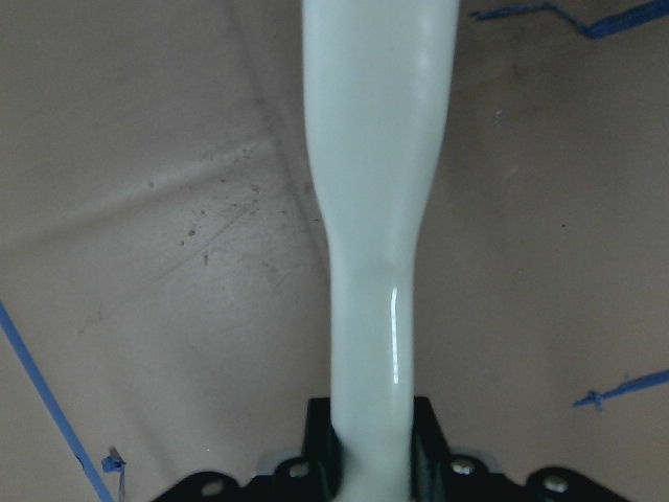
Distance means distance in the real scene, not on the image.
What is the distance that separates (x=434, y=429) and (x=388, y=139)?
80mm

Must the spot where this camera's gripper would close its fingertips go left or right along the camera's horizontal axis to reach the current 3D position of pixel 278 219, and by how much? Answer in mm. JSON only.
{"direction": "left", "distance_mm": 52}

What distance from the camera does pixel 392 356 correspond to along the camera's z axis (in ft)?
0.435

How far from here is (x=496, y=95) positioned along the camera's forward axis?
297mm

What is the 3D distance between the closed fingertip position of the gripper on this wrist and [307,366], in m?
0.200

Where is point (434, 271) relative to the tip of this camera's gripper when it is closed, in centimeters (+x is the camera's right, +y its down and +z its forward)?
(5.4, -4.5, 17.0)

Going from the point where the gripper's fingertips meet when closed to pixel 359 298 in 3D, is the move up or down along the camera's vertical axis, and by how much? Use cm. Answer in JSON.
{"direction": "up", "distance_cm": 4.5}

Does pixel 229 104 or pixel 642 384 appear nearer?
pixel 229 104

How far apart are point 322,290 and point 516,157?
0.154 meters

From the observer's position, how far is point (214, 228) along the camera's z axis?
0.330m

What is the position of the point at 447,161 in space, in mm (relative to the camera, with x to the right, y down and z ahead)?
(71, -58, 309)

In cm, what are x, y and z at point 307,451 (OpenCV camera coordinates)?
(-0.7, 5.0, 12.2)

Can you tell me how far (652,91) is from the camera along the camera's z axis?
0.291 meters

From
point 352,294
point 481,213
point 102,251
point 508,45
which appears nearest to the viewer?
point 352,294

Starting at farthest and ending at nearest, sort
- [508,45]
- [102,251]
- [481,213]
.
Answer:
1. [102,251]
2. [481,213]
3. [508,45]

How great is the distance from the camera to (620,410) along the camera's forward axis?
35.1 centimetres

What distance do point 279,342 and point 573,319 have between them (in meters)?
0.206

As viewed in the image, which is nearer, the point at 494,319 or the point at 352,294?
the point at 352,294

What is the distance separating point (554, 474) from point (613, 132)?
0.258m

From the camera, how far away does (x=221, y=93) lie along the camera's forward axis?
305mm

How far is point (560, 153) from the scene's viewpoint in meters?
0.304

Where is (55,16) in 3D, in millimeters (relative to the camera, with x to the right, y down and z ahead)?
(-174, -146, 298)

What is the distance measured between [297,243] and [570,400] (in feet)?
0.746

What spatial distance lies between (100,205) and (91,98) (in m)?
0.069

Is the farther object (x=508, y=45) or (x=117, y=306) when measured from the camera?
(x=117, y=306)

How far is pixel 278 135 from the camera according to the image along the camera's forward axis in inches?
12.23

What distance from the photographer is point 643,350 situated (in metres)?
0.337
